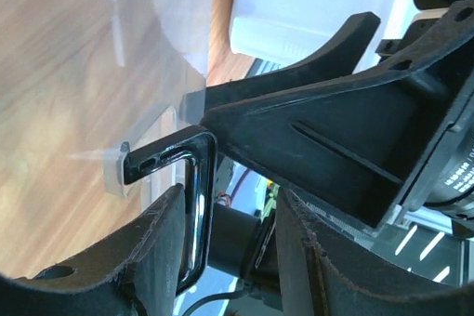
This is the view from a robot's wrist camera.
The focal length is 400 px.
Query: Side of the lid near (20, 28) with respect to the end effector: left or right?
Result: Left.
